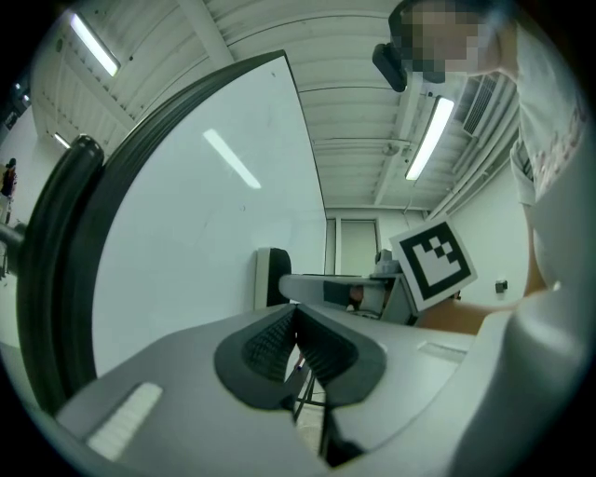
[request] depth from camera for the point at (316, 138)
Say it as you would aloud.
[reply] fifty-nine inches
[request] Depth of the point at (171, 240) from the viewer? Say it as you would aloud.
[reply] three inches
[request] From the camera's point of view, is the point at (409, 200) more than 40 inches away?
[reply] yes
